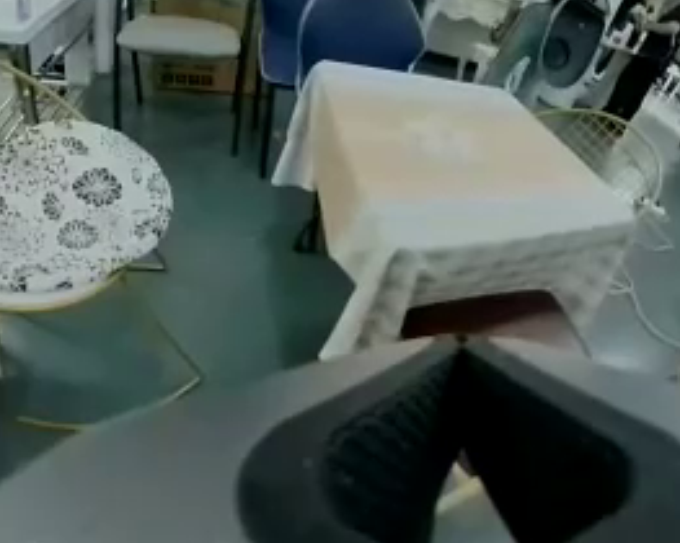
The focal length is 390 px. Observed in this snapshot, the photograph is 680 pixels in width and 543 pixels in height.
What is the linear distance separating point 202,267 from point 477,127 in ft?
2.92

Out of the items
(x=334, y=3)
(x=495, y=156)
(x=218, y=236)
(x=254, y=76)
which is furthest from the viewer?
(x=254, y=76)

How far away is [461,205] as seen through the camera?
609 millimetres

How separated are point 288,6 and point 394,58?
0.49m

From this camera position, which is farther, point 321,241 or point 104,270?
point 321,241

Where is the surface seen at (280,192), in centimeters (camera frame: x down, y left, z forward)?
(-28.8, 22.9, 149.5)

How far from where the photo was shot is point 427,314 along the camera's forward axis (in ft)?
2.50

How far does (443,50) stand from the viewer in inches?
94.69

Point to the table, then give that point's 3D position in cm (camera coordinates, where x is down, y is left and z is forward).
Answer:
[446,171], at (-17.5, -18.7, 67.0)

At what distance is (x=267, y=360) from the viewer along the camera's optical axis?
1089 millimetres

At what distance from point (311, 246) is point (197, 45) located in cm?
79.9

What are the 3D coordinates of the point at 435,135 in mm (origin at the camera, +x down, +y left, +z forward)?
(-275, -190, 751)

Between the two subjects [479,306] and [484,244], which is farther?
[479,306]

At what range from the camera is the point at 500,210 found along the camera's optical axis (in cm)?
62.0

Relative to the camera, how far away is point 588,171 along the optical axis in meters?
0.78

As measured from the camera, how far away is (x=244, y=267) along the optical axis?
4.128 ft

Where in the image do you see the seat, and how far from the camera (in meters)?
(484, 319), 0.773 meters

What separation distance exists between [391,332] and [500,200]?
0.965 ft

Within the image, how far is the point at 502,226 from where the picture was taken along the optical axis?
1.944ft
